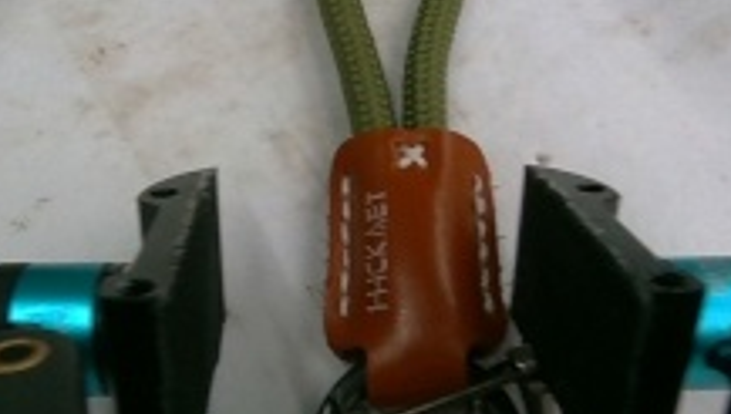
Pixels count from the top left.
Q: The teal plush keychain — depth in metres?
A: no teal plush keychain in view
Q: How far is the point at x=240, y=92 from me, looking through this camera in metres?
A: 0.12
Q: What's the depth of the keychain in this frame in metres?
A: 0.10
